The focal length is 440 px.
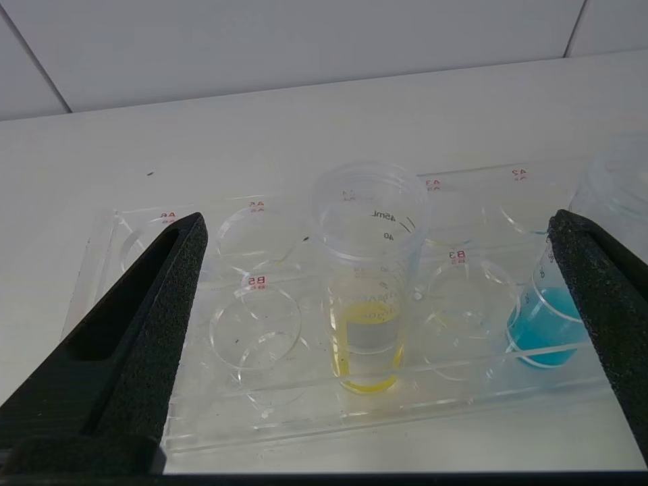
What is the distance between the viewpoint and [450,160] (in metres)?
0.291

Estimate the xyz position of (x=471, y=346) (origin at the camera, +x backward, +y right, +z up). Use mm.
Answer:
(-214, 74, -52)

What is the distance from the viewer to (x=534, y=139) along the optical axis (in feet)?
0.972

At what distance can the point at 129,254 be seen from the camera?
0.870ft

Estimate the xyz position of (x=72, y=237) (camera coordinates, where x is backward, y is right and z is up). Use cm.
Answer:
(-27.7, -15.6, 0.3)

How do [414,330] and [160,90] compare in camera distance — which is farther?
[160,90]

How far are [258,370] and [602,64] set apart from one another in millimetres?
354

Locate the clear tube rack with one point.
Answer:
[243, 419]

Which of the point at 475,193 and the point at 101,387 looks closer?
the point at 101,387

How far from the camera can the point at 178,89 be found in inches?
13.52

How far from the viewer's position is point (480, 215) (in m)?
0.261

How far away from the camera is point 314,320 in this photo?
0.228 m

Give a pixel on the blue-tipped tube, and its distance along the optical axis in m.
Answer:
[543,330], 0.160 m

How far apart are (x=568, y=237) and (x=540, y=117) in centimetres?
23.9

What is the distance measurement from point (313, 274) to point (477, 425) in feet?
0.368

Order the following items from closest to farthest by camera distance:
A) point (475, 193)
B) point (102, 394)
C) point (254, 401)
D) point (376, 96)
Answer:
point (102, 394) < point (254, 401) < point (475, 193) < point (376, 96)

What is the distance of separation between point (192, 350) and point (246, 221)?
8.6 cm

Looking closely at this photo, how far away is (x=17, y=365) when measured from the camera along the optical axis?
0.757 ft

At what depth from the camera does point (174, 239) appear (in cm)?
10.6
